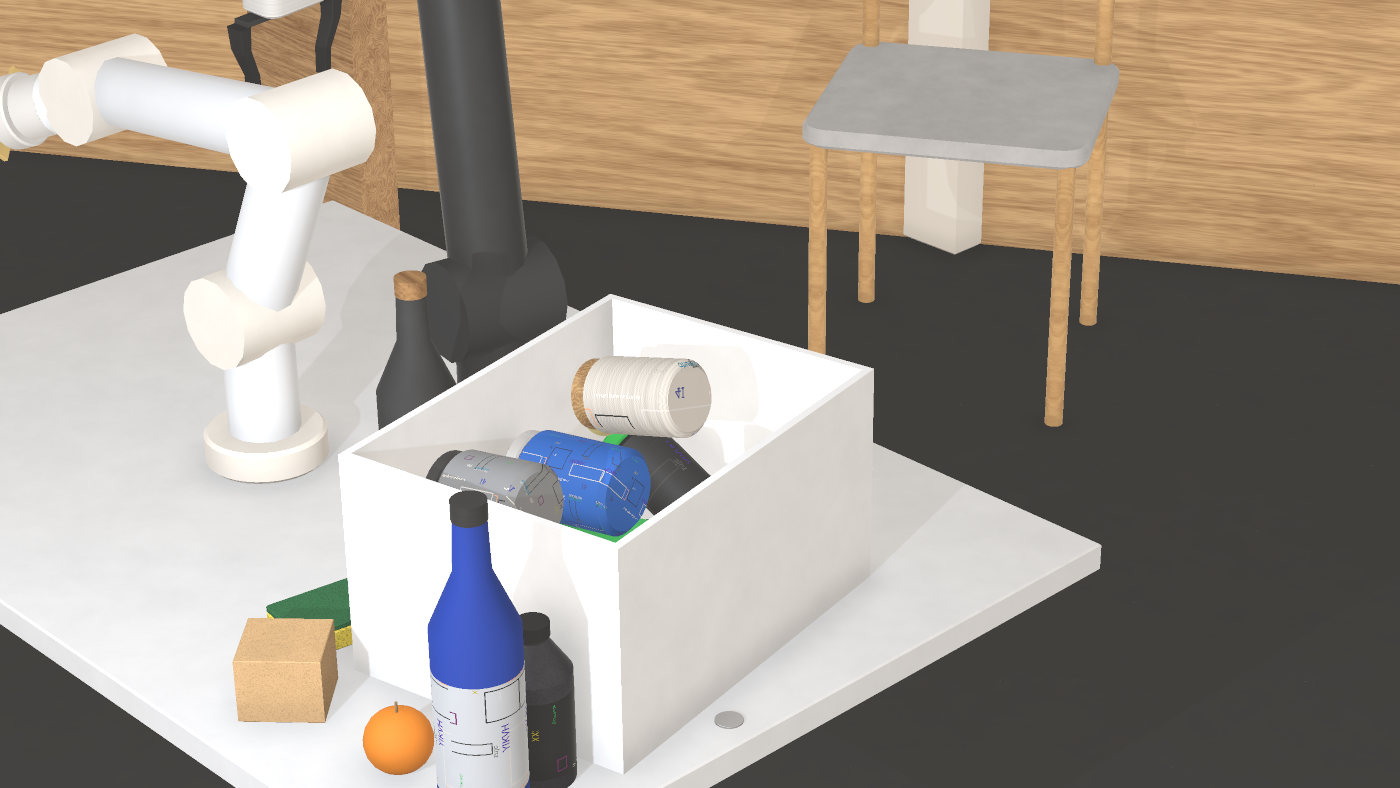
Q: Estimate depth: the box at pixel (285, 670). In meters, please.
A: About 2.45 m.
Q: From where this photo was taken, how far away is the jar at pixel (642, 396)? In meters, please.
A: About 2.55 m.
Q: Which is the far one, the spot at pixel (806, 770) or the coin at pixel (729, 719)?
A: The spot at pixel (806, 770).
